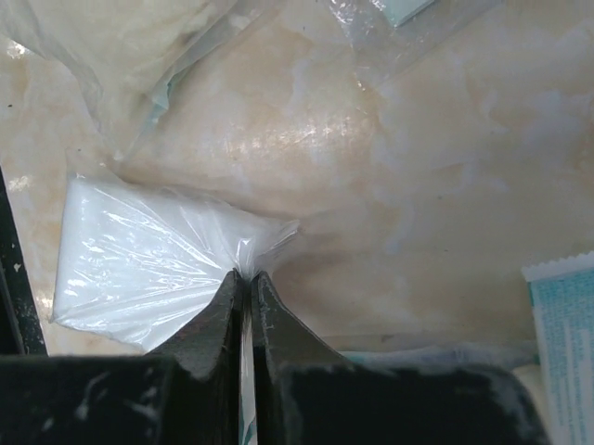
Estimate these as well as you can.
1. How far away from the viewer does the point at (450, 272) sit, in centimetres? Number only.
15
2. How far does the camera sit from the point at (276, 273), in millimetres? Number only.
163
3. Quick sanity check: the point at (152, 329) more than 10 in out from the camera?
no
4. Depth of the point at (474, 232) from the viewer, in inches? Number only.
6
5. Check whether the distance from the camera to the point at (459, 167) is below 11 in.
yes
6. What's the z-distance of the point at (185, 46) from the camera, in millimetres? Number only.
146
